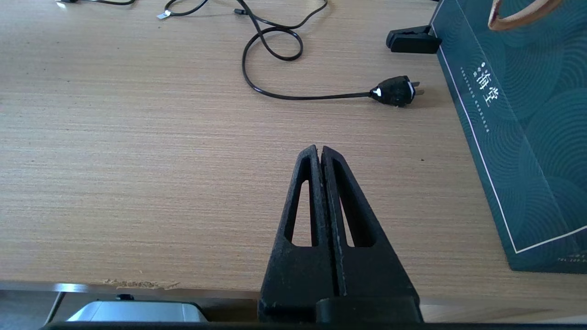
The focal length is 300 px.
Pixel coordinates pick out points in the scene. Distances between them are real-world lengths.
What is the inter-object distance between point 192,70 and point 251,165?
145mm

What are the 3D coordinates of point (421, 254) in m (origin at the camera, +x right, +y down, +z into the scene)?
(0.100, 0.070, 0.236)

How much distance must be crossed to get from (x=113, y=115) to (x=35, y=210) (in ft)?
0.35

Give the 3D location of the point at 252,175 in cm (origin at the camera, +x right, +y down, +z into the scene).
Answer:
(-3.9, 0.8, 26.6)

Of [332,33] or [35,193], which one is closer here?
[35,193]

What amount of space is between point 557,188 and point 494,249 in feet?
0.22

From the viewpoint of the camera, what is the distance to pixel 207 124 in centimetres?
29.5

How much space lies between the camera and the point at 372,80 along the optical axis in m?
0.33

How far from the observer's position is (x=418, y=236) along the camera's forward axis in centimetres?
24.3

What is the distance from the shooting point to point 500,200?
0.25 meters

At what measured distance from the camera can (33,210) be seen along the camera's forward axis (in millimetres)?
245

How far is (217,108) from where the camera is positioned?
305mm

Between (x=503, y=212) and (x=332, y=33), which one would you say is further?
(x=332, y=33)

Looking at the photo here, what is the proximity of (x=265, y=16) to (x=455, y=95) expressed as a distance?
254mm

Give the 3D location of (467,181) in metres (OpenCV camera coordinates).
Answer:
(0.157, 0.014, 0.270)

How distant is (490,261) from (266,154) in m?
0.21

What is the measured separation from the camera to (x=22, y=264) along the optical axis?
22.3 centimetres

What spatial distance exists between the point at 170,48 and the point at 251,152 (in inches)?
7.08

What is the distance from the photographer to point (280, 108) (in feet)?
1.01

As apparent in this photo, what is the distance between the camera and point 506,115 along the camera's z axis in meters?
0.24
